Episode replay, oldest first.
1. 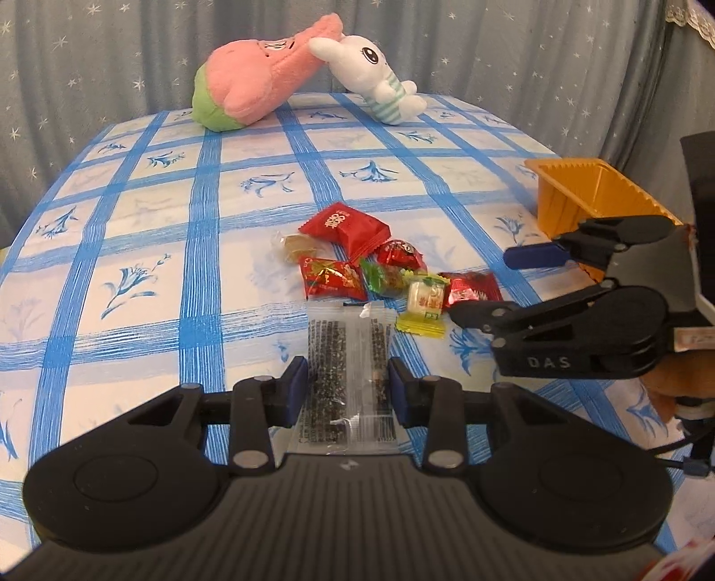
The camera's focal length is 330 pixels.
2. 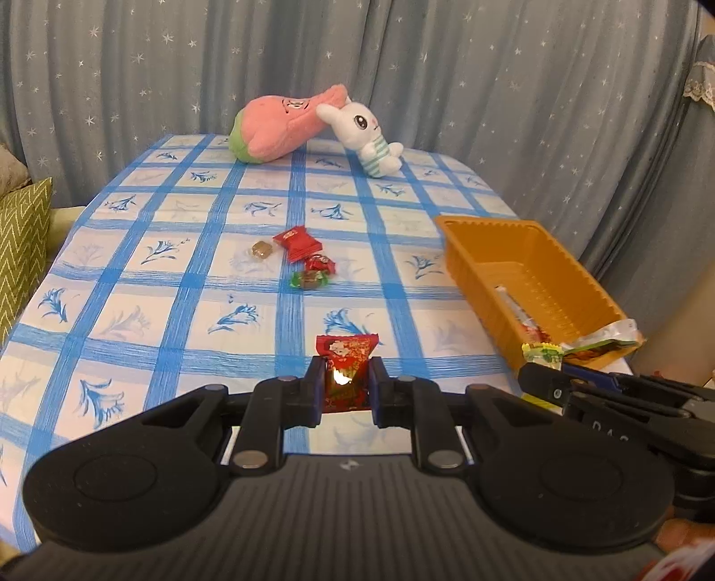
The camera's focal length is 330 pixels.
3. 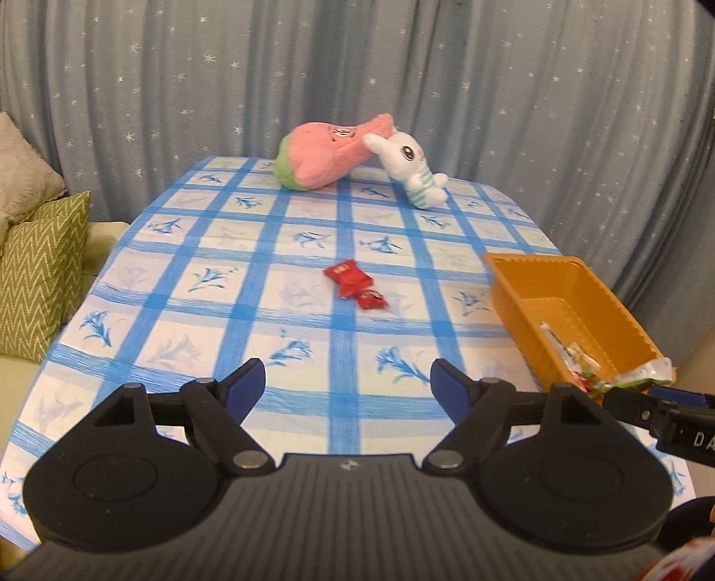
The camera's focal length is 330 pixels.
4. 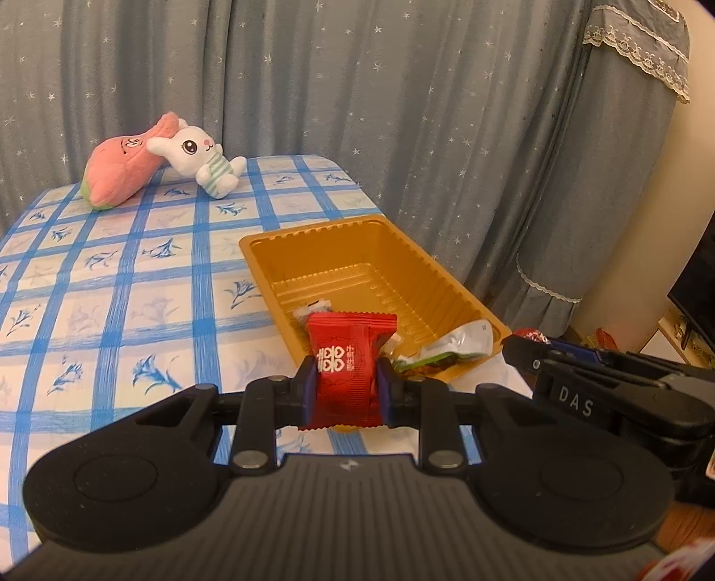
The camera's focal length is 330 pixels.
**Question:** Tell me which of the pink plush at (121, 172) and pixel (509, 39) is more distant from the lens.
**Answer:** Pixel (509, 39), I'd say.

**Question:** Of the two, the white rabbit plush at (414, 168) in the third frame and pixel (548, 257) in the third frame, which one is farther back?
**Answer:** I'd go with the white rabbit plush at (414, 168) in the third frame.

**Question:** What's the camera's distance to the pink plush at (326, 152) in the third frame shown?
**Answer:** Roughly 565 mm.

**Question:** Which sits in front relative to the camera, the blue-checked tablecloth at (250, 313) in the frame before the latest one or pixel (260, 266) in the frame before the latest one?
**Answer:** The blue-checked tablecloth at (250, 313) in the frame before the latest one is the nearer one.

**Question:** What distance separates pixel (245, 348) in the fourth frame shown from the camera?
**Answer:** I'd estimate 341 mm.

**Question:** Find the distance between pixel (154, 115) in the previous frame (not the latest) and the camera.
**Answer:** It's roughly 709 mm from the lens.

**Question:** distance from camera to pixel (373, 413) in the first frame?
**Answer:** Pixel (373, 413) in the first frame sits about 130 mm away.

